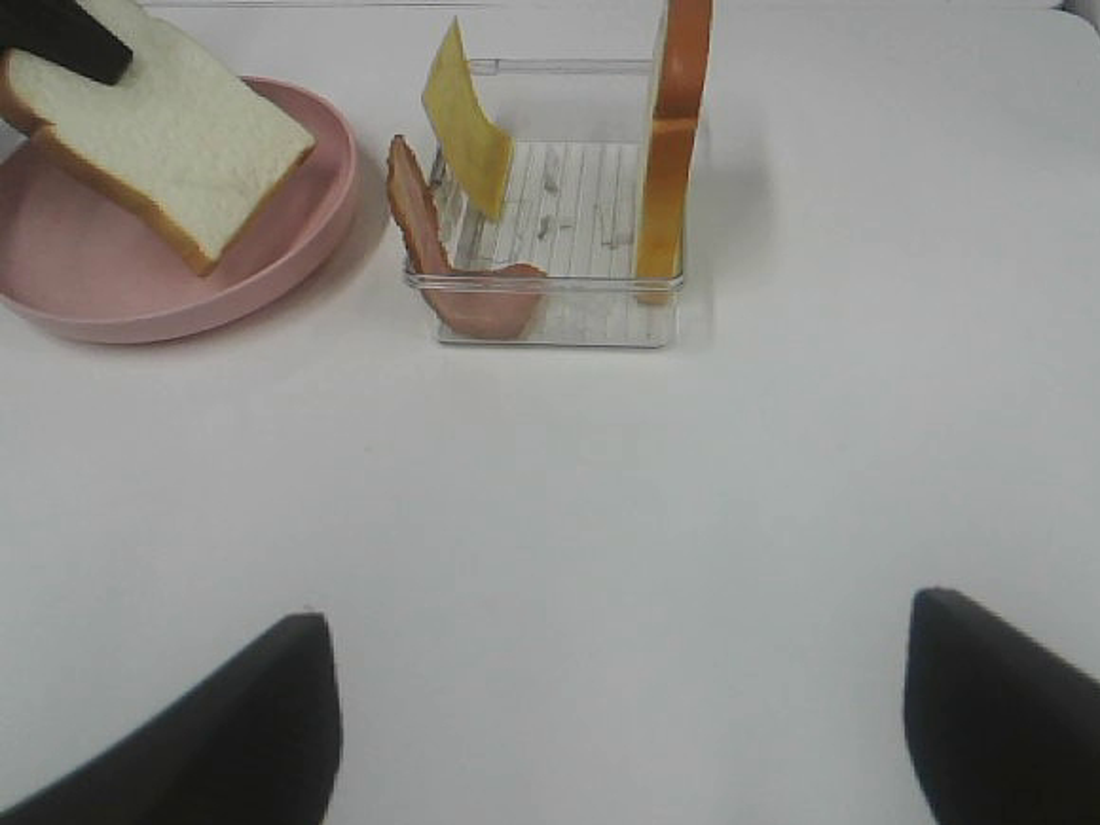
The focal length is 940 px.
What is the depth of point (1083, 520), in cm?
39.9
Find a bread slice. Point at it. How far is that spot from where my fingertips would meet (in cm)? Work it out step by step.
Where the fingertips would meet: at (607, 666), depth ≈ 12.0 cm
Bread slice: at (179, 141), depth ≈ 47.0 cm
Ahead = object depth − fingertip depth = 47.0 − 12.0 = 35.0 cm
Right of the fingertips ≈ -21.0 cm
Down from the fingertips ≈ -16.8 cm
Straight-line distance = √(ahead² + right² + down²) = √(35.0² + (-21.0)² + (-16.8)²) = 44.1 cm
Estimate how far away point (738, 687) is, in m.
0.36
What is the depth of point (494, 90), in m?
0.56
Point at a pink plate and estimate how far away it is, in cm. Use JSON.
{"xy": [86, 270], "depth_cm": 50.5}
